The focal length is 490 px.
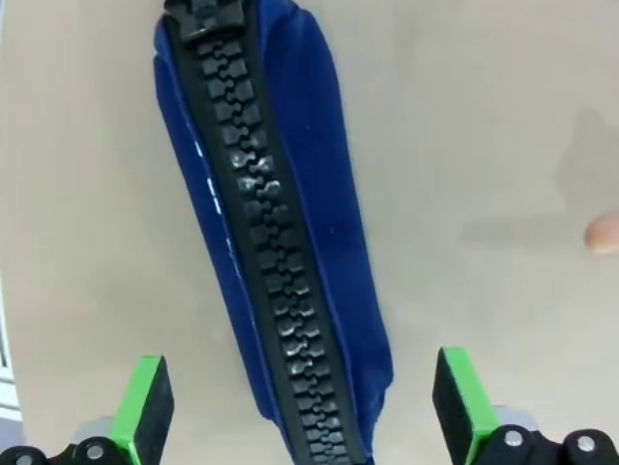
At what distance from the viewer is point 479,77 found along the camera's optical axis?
23.9cm

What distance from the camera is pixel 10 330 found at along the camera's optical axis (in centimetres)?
25.1

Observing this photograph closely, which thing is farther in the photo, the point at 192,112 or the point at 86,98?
the point at 86,98

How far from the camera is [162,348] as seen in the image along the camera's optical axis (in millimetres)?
258

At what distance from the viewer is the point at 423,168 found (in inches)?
9.74

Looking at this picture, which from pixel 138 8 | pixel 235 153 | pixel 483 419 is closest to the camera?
pixel 483 419

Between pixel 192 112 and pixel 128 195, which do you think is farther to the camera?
pixel 128 195

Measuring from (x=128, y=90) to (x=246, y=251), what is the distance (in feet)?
0.41

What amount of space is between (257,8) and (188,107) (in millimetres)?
42

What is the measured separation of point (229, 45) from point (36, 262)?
17.5cm

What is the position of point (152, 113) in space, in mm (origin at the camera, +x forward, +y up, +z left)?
(233, 59, 78)

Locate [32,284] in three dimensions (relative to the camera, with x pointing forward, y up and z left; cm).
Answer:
(24.6, -3.0, 15.4)

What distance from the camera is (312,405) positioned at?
0.17 metres

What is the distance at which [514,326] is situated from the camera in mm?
270

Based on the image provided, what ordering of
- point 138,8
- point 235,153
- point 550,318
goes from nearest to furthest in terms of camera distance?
point 235,153
point 138,8
point 550,318

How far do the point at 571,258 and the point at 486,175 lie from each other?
0.08 metres

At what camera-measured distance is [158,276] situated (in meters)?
0.25

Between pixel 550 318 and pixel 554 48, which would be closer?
pixel 554 48

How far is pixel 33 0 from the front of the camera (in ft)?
0.70

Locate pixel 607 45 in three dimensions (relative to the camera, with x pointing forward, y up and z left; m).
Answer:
(0.240, 0.108, -0.176)

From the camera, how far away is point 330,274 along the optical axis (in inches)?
9.25

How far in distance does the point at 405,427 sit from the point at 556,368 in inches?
4.07

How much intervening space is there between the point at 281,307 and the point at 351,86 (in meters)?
0.12
